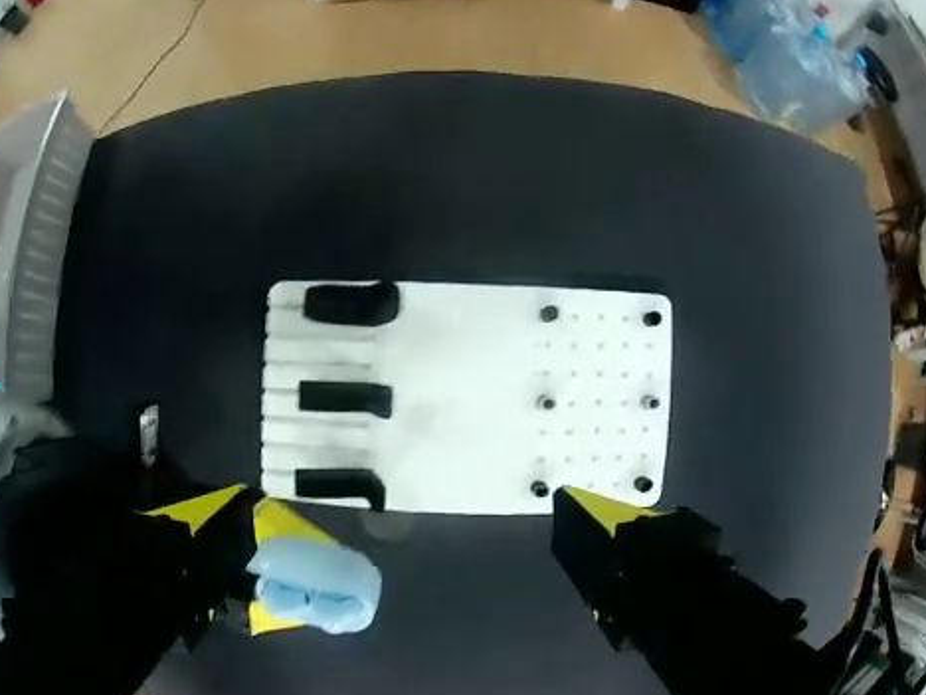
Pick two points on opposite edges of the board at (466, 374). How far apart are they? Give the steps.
Real span: about 15.9 cm
Opposite edges: (462, 514), (469, 284)
Apparent span = sqrt((469 - 462)^2 + (514 - 284)^2) = 230 px
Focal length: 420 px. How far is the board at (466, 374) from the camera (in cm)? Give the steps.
Depth = focal length * real span / apparent span = 420 * 15.9 / 230 = 29.0 cm
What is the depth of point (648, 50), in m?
1.044
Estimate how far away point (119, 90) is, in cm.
121.3
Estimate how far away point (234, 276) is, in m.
0.304
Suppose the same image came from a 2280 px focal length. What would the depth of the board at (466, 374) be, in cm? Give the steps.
Depth = focal length * real span / apparent span = 2280 * 15.9 / 230 = 157.6 cm
